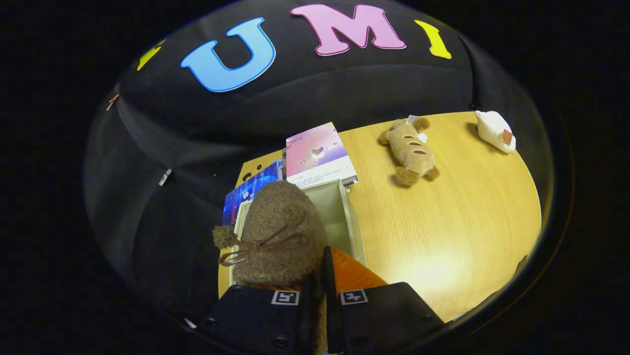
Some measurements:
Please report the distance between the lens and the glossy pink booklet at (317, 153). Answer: 39.5 centimetres
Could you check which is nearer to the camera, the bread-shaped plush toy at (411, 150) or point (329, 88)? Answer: the bread-shaped plush toy at (411, 150)
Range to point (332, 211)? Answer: 29.7 centimetres
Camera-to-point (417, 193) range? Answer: 34.8 centimetres
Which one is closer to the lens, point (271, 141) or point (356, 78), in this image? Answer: point (356, 78)
